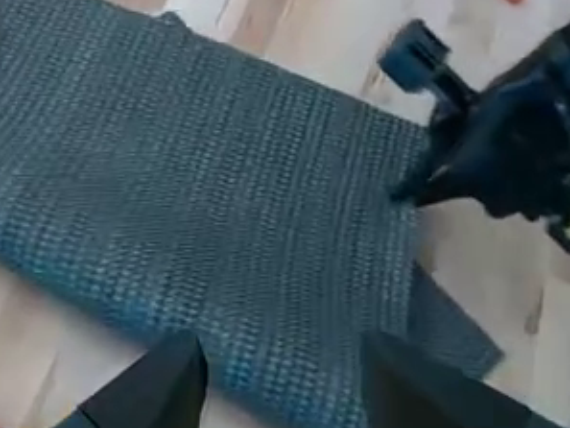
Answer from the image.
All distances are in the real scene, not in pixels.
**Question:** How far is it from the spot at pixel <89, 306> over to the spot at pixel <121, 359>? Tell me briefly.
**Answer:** Straight line: 41 millimeters.

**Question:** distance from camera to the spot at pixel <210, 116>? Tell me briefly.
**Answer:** Looks like 462 millimeters.

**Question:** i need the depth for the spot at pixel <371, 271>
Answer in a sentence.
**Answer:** The depth is 424 millimeters.

